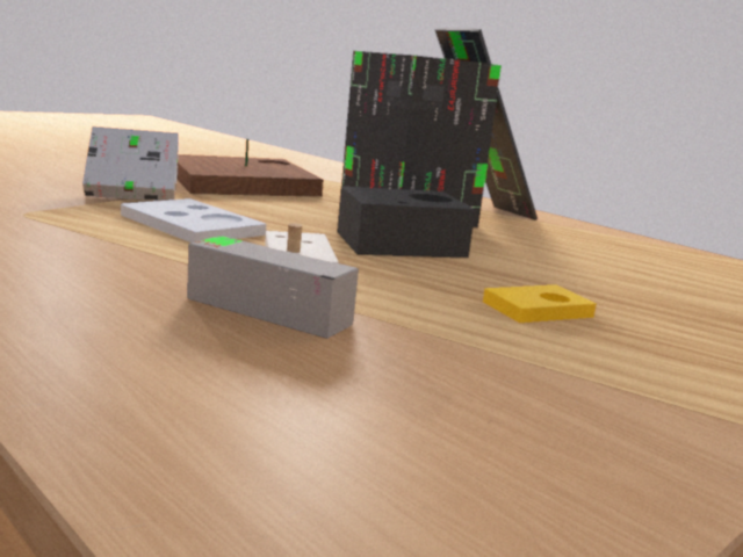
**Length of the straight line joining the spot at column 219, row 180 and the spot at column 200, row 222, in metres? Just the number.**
0.192

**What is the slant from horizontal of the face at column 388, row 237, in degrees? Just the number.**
90

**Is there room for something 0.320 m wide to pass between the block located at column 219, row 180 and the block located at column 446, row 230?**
No

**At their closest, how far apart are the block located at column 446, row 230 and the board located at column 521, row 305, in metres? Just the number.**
0.112

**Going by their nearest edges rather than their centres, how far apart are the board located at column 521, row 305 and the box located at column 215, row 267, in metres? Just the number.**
0.115

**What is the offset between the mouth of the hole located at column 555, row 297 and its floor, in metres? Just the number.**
0.005

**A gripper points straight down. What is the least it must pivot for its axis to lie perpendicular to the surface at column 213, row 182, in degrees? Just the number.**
90

